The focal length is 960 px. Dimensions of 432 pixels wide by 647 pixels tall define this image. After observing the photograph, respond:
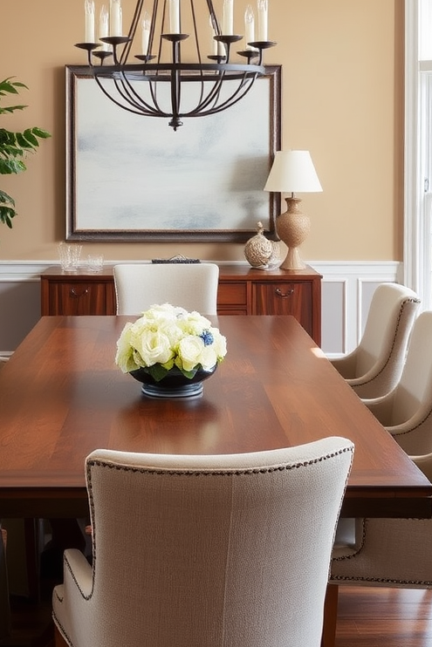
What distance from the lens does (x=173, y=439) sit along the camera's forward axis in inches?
94.4

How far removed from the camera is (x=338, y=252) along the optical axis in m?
6.19

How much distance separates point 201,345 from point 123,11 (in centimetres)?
368

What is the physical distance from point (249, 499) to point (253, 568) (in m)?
0.17

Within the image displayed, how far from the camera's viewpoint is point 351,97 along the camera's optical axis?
19.9 feet

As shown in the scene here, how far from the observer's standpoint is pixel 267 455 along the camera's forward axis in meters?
1.75

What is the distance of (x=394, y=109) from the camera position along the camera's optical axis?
20.0 feet

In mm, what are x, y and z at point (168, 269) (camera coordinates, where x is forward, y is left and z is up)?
(4724, 231, 268)

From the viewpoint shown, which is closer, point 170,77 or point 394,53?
point 170,77

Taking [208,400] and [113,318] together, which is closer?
[208,400]

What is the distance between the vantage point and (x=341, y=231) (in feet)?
20.3

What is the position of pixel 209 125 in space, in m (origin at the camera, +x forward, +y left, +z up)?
(5.96, 0.04, 1.24)

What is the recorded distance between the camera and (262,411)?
2.69m

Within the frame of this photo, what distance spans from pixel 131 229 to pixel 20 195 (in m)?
0.74

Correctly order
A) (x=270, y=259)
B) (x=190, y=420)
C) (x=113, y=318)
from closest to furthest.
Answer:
(x=190, y=420) → (x=113, y=318) → (x=270, y=259)

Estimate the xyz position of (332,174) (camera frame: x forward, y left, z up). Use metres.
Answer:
(6.12, -0.74, 0.95)

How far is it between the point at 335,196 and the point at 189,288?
5.90ft

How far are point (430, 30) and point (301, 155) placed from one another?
4.13 feet

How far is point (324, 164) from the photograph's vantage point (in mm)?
6105

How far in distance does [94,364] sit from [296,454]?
1.61m

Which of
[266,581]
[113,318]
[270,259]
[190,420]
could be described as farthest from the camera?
[270,259]

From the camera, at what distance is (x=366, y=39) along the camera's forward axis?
19.7 ft

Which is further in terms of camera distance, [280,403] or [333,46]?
[333,46]
